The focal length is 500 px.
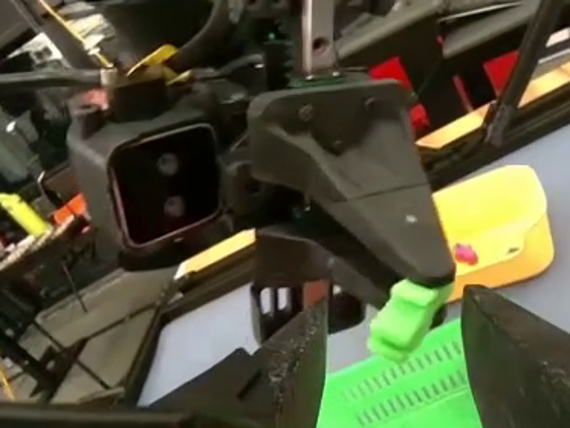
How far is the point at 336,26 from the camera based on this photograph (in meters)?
0.179

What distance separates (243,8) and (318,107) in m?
0.040

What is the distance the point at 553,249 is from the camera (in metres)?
0.409

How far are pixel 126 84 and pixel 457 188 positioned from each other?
1.207ft

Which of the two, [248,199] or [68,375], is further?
[68,375]

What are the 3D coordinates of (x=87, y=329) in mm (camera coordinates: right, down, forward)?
(-1271, 753, 3344)

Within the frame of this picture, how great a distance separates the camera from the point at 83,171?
0.639 ft

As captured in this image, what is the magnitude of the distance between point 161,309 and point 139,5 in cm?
57.2

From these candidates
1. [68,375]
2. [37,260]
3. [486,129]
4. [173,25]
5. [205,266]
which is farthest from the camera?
[68,375]

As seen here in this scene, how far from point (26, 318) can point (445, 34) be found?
325.1 centimetres

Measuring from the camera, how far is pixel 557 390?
6.1 cm

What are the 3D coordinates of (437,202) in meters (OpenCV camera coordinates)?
(0.153, -0.011, 0.481)

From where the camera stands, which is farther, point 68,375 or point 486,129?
point 68,375

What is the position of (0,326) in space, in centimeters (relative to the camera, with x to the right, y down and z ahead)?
(-150.8, 60.3, 278.8)

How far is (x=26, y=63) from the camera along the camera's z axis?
355.4 cm

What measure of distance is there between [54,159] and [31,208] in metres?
1.397

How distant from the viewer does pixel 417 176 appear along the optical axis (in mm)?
157

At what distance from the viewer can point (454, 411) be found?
0.340m

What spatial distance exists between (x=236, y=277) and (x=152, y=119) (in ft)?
1.706

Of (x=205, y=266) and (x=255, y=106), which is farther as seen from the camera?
(x=205, y=266)

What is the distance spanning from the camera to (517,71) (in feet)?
1.774

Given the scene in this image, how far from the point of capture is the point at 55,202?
2.347 metres

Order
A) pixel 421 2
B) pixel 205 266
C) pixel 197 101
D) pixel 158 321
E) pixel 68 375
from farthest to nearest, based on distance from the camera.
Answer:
pixel 68 375
pixel 421 2
pixel 205 266
pixel 158 321
pixel 197 101
